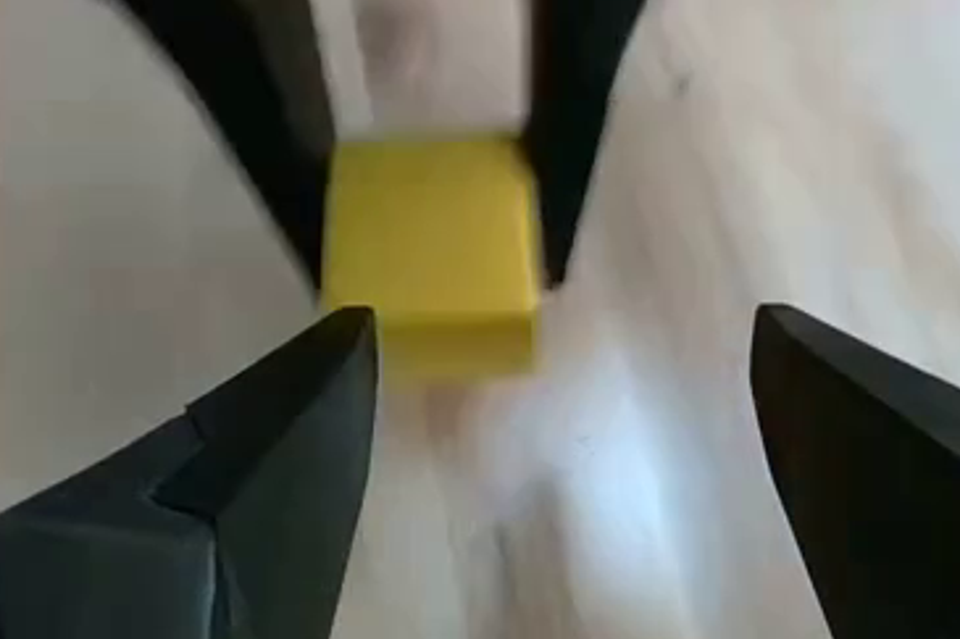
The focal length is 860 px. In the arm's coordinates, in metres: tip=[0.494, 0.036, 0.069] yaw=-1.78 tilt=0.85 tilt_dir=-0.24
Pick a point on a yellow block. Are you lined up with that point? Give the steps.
Yellow block: pixel (430, 251)
Going straight down, the gripper lands at: (517, 455)
Gap right in the image: about -0.017 m
Gap up in the image: about 0.014 m
Image right, in the arm's axes = (cos(yaw), sin(yaw)) = (cos(-1.78), sin(-1.78)) = (-0.208, -0.978)
Image up, in the arm's axes = (-sin(yaw), cos(yaw)) = (0.978, -0.208)
Move = gap right * image right + gap up * image up = -0.017 * (-0.208, -0.978) + 0.014 * (0.978, -0.208) = (0.017, 0.014) m
Goal = tip + move = (0.494, 0.036) + (0.017, 0.014) = (0.511, 0.050) m
Distance to move = sqrt(0.017^2 + 0.014^2) = 0.022 m
Lined up (within 0.02 m)? 0.022 >= 0.02, so no
